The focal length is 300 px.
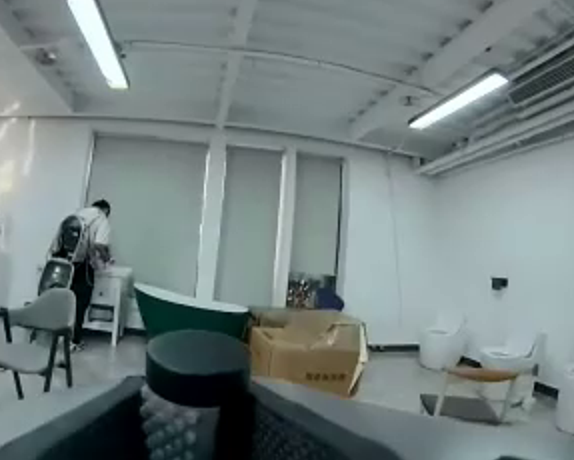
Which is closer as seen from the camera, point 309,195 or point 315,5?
point 315,5

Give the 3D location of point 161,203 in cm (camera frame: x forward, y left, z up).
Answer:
(354.4, 155.1, 34.7)

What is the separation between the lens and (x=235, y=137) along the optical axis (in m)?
3.839

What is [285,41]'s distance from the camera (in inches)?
94.79

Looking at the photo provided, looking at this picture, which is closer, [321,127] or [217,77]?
[217,77]

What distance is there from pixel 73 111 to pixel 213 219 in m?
2.239

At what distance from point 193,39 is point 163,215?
82.97 inches

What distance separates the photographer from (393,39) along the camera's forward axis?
237.0 cm

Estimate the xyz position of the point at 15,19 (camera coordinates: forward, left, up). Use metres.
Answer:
(1.483, 2.038, 1.800)

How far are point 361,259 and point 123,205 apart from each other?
318.6cm

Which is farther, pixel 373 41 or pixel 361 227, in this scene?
pixel 361 227

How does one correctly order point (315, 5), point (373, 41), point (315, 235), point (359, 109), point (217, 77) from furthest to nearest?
point (315, 235), point (359, 109), point (217, 77), point (373, 41), point (315, 5)

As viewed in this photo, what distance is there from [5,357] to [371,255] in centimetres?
409.7

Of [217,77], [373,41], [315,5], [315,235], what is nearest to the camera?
[315,5]

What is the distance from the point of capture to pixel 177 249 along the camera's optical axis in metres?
3.569

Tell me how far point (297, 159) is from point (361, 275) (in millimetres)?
1764

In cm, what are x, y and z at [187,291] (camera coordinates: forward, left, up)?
(357.0, 120.7, -77.2)

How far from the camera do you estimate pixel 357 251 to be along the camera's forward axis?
4.177 metres

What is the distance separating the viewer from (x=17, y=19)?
1.515 metres

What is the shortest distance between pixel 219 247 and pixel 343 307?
1.701 metres

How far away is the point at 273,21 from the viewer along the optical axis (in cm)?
215.8

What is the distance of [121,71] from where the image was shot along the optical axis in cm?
210.8

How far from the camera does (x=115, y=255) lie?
3.278m
